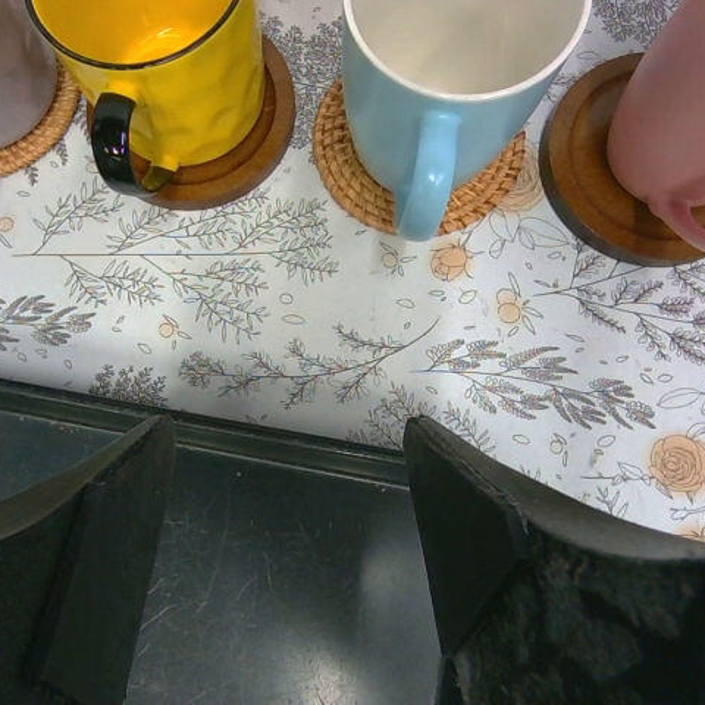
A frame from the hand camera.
**Relative to my gripper, is the woven tan coaster seen at <25, 144> on the left or the right?**
Left

**Would a 8 cm advance of the TCP along its approach vector fall short of the woven tan coaster seen at <25, 144>? Return a boolean.**
True

